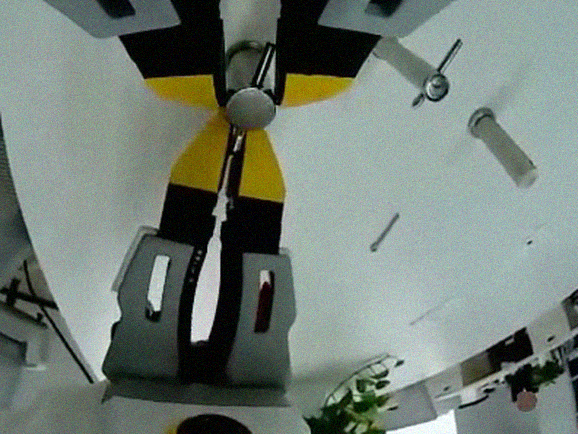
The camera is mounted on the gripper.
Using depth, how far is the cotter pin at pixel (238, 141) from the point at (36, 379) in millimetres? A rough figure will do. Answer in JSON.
{"value_mm": 2435}
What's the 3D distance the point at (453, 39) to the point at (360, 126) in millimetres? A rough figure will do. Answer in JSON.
{"value_mm": 90}
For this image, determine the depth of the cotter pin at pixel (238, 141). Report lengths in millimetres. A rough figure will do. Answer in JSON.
{"value_mm": 131}
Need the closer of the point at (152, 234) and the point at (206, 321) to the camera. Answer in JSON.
{"value": "point at (152, 234)"}
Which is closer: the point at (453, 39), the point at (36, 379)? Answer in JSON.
{"value": "point at (453, 39)"}
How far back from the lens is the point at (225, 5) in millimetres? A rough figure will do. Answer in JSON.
{"value_mm": 131}
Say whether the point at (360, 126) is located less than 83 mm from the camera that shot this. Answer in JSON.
{"value": false}
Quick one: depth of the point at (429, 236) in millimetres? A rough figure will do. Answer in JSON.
{"value_mm": 298}
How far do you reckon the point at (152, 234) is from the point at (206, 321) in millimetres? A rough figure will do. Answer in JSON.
{"value_mm": 322}
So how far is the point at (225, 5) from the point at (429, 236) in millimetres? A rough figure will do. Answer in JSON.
{"value_mm": 275}
